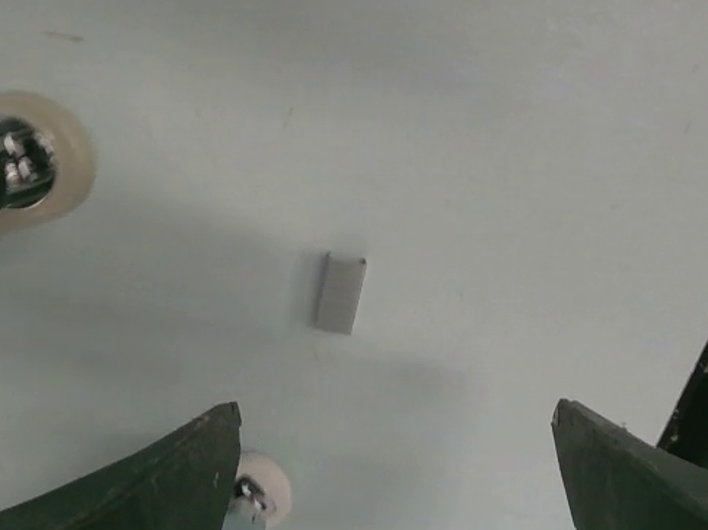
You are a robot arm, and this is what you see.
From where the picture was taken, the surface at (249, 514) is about 19 cm away.
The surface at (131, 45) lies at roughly 17 cm from the camera.
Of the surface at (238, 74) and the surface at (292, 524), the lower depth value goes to the surface at (238, 74).
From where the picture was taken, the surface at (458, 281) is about 20 cm away.
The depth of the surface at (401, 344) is 20 cm.
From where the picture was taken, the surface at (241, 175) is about 18 cm away.
